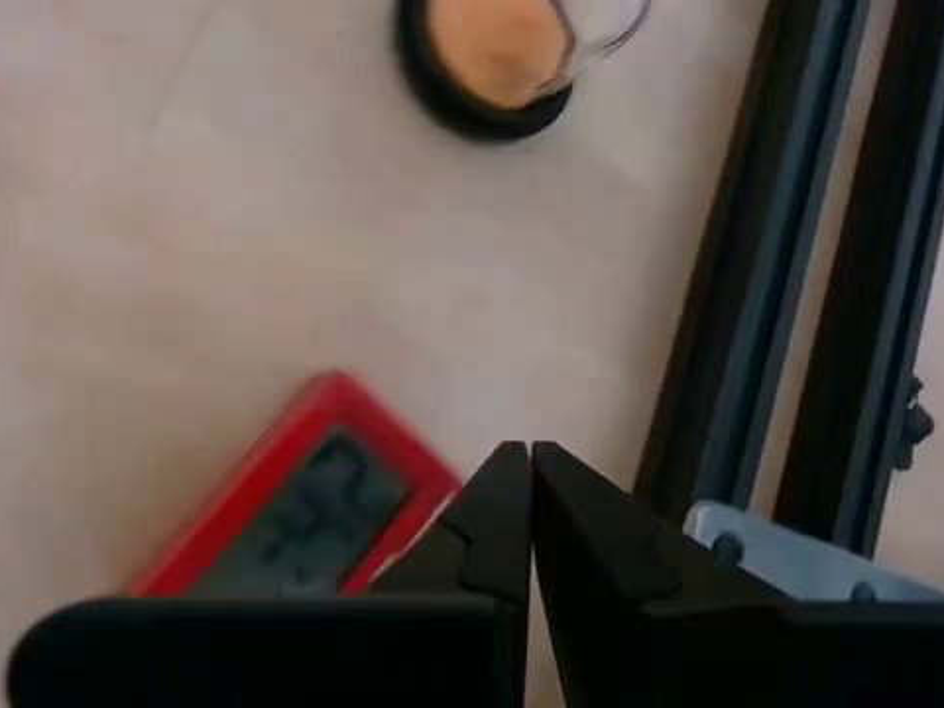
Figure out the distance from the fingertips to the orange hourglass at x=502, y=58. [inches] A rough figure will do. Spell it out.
three inches
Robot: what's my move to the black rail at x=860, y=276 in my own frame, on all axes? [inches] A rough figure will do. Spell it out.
right four inches, up zero inches and forward four inches
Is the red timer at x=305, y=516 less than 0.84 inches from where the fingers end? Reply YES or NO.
NO
